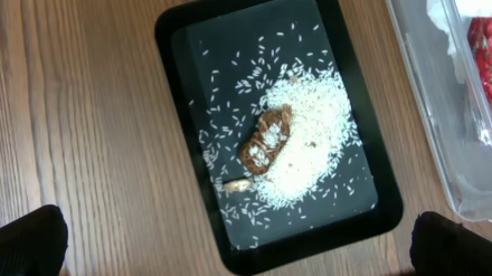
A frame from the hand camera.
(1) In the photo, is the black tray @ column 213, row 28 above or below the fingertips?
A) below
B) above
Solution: B
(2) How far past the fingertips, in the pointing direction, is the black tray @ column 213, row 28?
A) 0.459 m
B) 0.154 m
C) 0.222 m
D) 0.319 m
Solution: D
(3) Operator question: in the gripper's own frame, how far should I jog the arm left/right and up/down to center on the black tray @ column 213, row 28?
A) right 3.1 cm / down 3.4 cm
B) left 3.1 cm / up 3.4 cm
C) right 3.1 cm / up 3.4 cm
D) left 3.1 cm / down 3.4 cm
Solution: D
